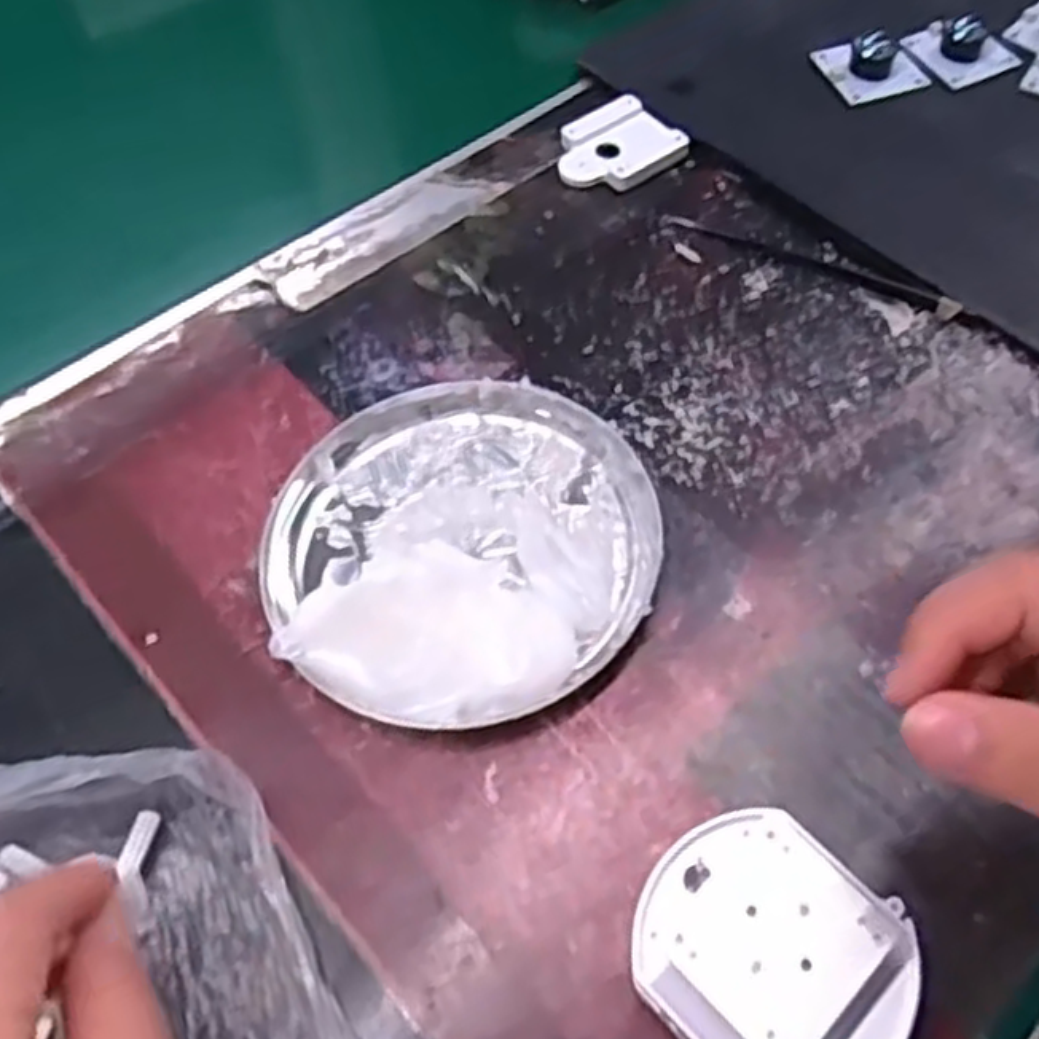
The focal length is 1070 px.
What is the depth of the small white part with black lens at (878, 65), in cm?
51.2
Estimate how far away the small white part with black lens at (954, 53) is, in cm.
52.0
